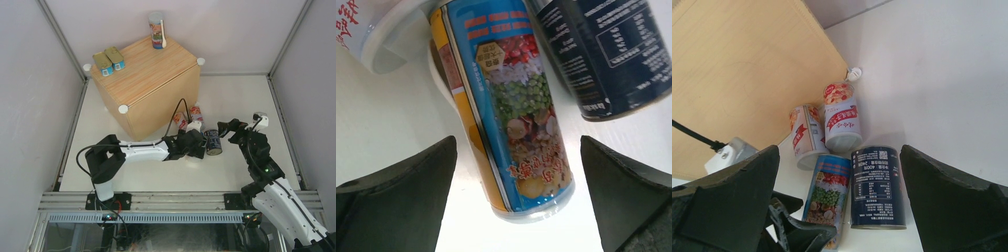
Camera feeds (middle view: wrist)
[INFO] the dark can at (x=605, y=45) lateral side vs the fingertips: right
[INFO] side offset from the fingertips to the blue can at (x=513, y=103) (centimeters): 0.2 left
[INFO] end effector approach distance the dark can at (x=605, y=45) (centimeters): 3.6
